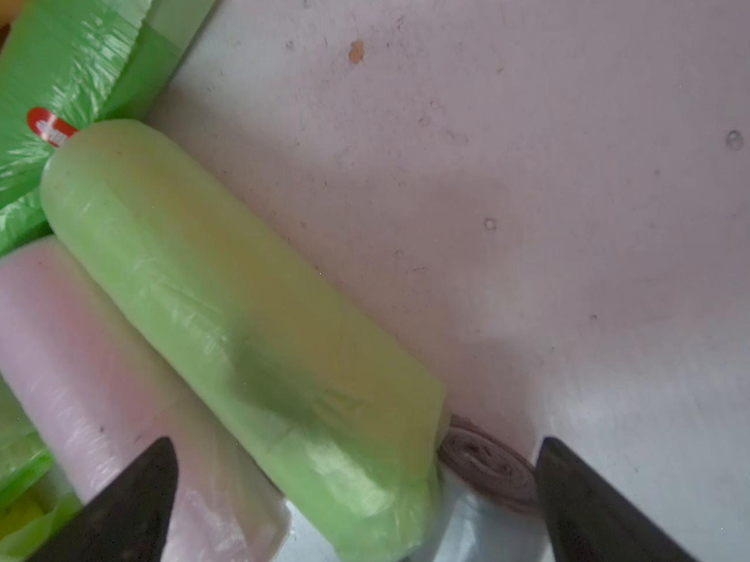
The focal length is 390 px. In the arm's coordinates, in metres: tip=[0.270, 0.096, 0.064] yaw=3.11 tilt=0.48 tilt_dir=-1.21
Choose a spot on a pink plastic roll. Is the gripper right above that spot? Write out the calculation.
Pink plastic roll: at (101, 394)
Spot straight below the gripper: (367, 433)
Gap right in the image: about -0.088 m
Gap up in the image: about 0.002 m
Image right, in the arm's axes = (cos(yaw), sin(yaw)) = (cos(3.11), sin(3.11)) = (-1.000, 0.032)
Image up, in the arm's axes = (-sin(yaw), cos(yaw)) = (-0.032, -1.000)
Move = gap right * image right + gap up * image up = -0.088 * (-1.000, 0.032) + 0.002 * (-0.032, -1.000) = (0.088, -0.005) m
Target = tip + move = (0.270, 0.096) + (0.088, -0.005) = (0.358, 0.091) m
Distance to move = sqrt(0.088^2 + (-0.005)^2) = 0.088 m
Lined up (within 0.02 m)? 0.088 >= 0.02, so no
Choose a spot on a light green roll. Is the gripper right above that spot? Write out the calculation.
Light green roll: at (314, 387)
Spot straight below the gripper: (367, 433)
Gap right in the image: about -0.015 m
Gap up in the image: about 0.011 m
Image right, in the arm's axes = (cos(yaw), sin(yaw)) = (cos(3.11), sin(3.11)) = (-1.000, 0.032)
Image up, in the arm's axes = (-sin(yaw), cos(yaw)) = (-0.032, -1.000)
Move = gap right * image right + gap up * image up = -0.015 * (-1.000, 0.032) + 0.011 * (-0.032, -1.000) = (0.015, -0.011) m
Target = tip + move = (0.270, 0.096) + (0.015, -0.011) = (0.285, 0.085) m
Distance to move = sqrt(0.015^2 + (-0.011)^2) = 0.019 m
Lined up (within 0.02 m)? 0.019 < 0.02, so yes
